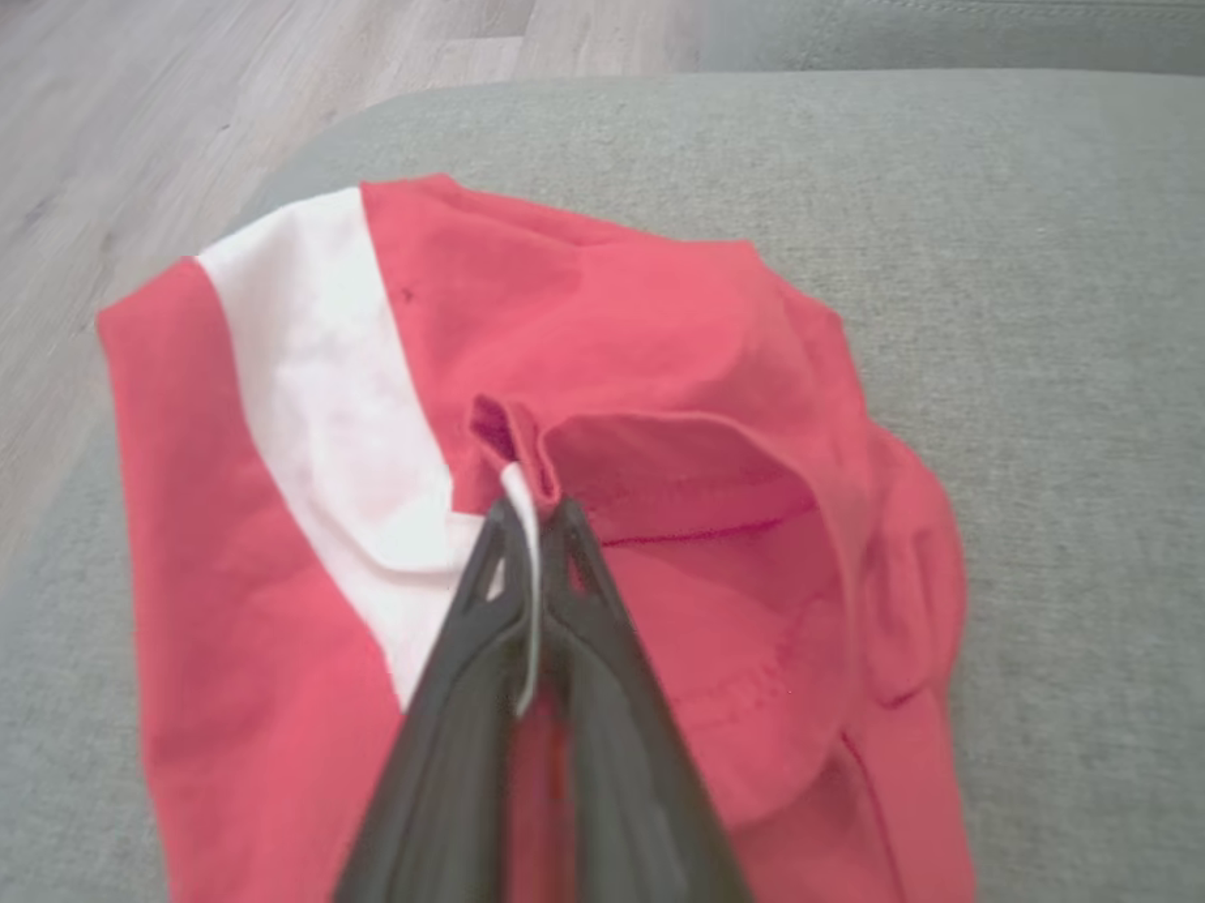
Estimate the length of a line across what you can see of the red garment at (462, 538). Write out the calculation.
Physical size ≈ 15.1 cm
Opposite edges: (129, 538), (958, 538)
Size in pixels = 958 - 129 = 829 px
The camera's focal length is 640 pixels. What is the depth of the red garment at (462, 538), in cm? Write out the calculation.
Depth = focal length × physical size / size in pixels = 640 × 15.1 / 829 = 11.7 cm
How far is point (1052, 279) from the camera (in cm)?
16.2
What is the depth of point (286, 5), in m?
1.11
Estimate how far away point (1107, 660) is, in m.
0.12
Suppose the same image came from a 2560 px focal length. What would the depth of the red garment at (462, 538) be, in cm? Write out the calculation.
Depth = focal length × physical size / size in pixels = 2560 × 15.1 / 829 = 46.6 cm
